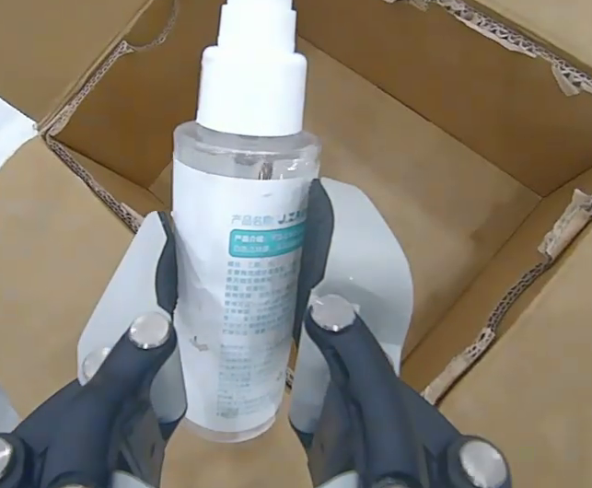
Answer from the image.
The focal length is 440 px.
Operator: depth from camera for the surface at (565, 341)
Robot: Along the camera's viewing axis, the surface at (565, 341) is 227 millimeters out.
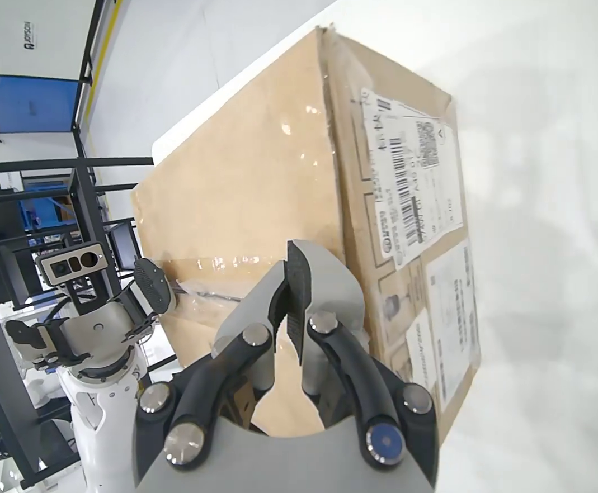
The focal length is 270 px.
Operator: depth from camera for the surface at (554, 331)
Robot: Along the camera's viewing axis, the surface at (554, 331) is 207 millimeters out.
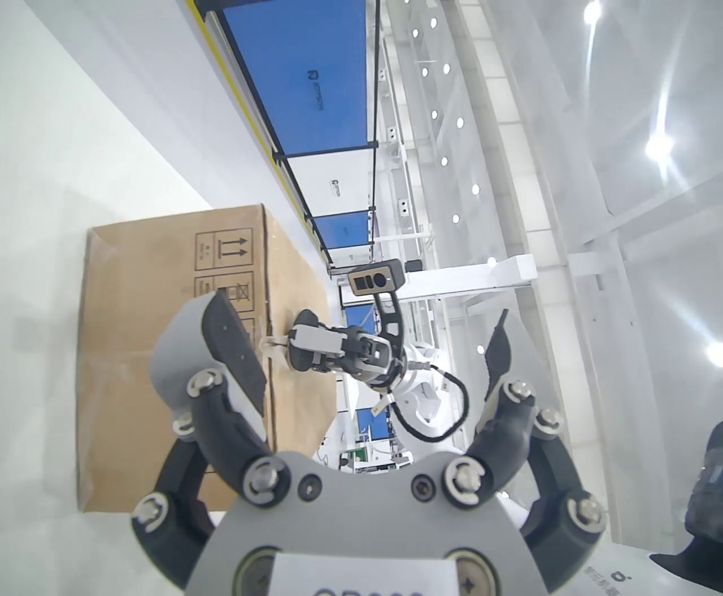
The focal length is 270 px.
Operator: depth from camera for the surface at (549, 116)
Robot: Along the camera's viewing axis, the surface at (549, 116) is 4536 millimeters out.
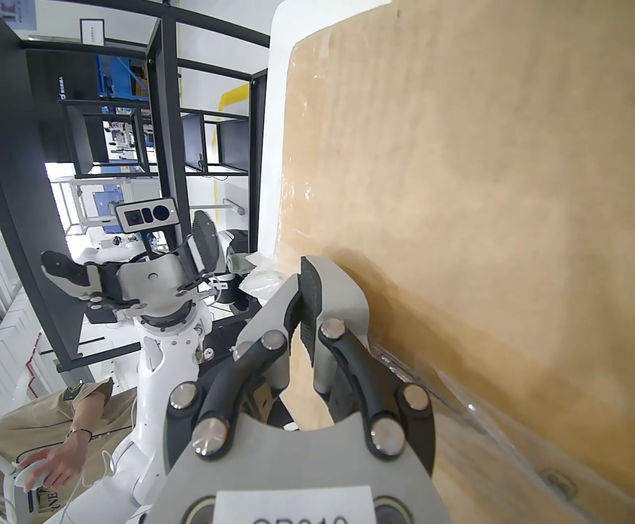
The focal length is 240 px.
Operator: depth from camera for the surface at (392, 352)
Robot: Along the camera's viewing axis, the surface at (392, 352) is 111 millimeters out.
